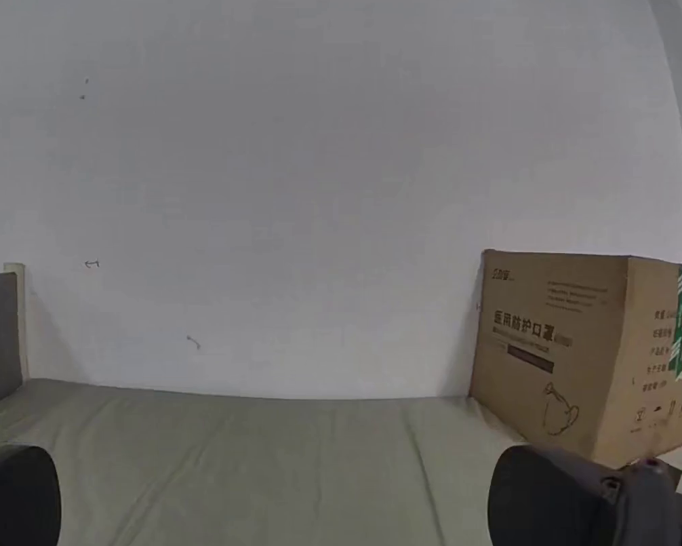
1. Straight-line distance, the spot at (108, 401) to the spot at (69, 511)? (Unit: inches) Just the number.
20.2
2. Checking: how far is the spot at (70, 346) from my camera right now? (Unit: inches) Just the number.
39.2
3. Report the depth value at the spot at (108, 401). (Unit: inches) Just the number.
35.7
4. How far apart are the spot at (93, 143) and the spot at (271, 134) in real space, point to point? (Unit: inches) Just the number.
22.1
